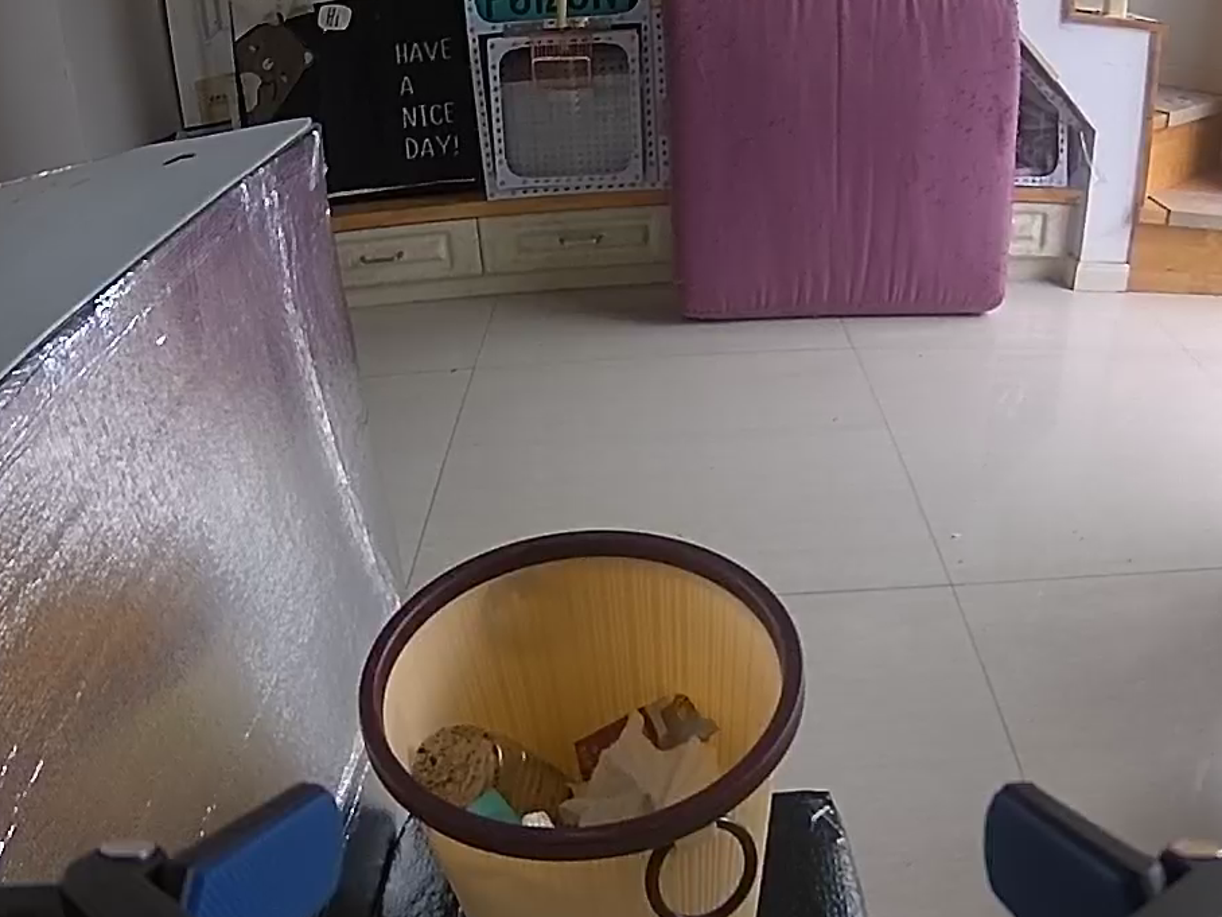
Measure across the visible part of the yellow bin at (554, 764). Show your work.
True span ≈ 22.6 cm
Edge pixels: (362, 724), (767, 810)
Apparent span = √((767 - 362)² + (810 - 724)²) = 414 px
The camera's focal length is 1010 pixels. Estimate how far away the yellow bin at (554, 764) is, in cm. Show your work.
Depth = focal length × true span / apparent span = 1010 × 22.6 / 414 = 55.1 cm
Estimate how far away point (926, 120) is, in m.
1.91
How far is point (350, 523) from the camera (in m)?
0.76
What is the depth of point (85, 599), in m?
0.41
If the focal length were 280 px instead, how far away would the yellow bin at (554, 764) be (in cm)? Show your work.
Depth = focal length × true span / apparent span = 280 × 22.6 / 414 = 15.3 cm
